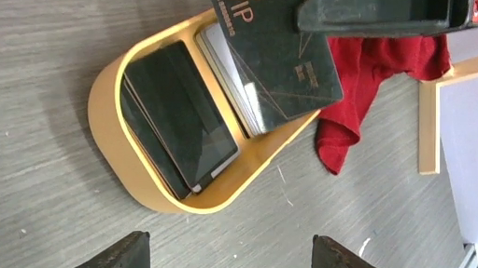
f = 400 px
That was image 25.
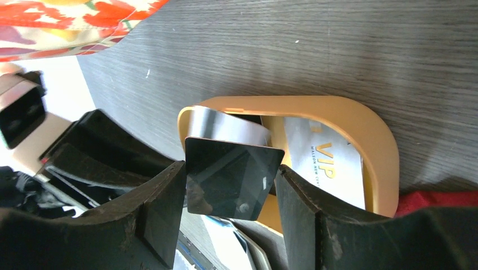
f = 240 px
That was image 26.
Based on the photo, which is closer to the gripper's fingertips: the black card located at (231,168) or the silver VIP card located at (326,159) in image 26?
The black card.

